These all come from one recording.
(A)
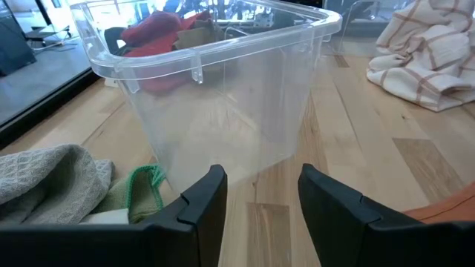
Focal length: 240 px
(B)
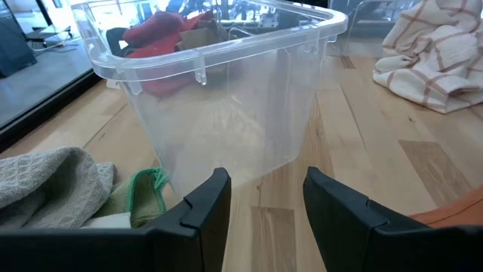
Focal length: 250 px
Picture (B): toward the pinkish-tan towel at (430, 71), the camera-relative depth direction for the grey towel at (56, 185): farther
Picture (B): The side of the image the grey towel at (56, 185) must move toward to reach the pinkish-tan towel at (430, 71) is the right.
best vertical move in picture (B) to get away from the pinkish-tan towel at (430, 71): down
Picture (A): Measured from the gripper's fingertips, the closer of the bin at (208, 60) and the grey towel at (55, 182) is the bin.
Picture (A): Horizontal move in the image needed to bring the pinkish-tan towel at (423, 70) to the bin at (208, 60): left.
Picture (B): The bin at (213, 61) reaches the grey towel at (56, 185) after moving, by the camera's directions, 0.133 m left, 0.078 m down and 0.061 m forward.
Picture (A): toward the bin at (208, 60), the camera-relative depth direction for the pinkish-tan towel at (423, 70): closer
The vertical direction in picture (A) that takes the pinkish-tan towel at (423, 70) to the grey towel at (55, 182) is down.
